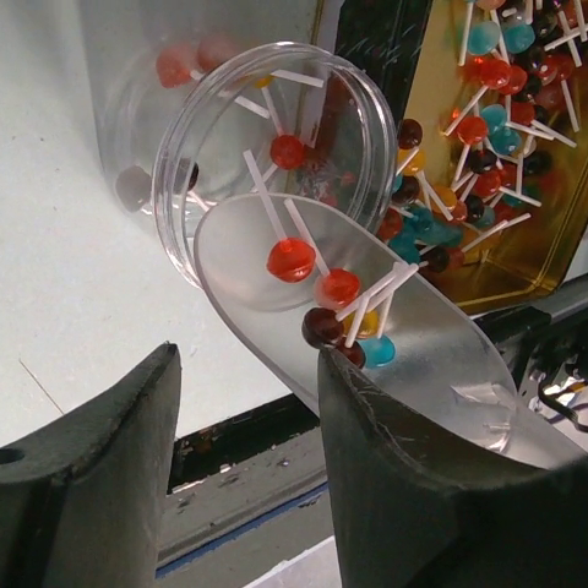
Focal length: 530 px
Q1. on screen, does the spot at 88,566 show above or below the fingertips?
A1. below

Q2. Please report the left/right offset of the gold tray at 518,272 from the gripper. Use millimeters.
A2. right 167 millimeters

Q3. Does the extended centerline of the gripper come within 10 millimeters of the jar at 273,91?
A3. no

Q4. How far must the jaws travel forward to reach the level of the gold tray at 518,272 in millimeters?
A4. around 135 millimeters

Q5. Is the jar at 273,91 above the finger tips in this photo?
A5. yes

